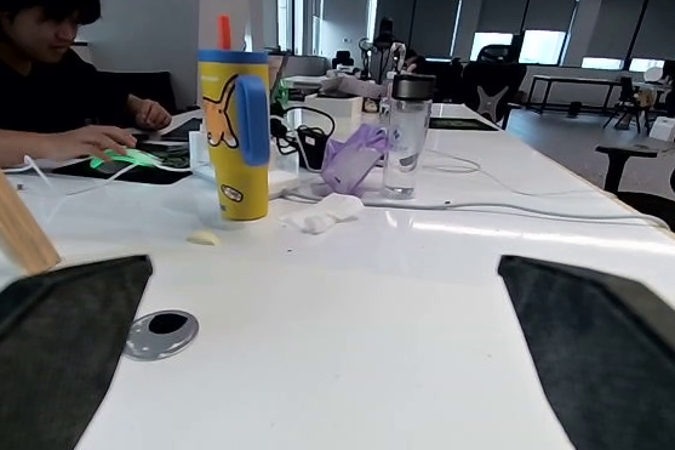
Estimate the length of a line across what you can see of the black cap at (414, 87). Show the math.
Actual size: about 5.8 cm
Edges: (393, 87), (434, 87)
Apparent size = 434 - 393 = 41 px
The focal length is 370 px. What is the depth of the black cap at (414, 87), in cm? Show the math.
Distance = focal length * actual size / apparent size = 370 * 5.8 / 41 = 52.3 cm
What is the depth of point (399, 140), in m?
0.565
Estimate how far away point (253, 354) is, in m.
0.274
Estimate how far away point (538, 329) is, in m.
0.080
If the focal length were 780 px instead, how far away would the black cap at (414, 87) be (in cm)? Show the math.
Distance = focal length * actual size / apparent size = 780 * 5.8 / 41 = 110.3 cm
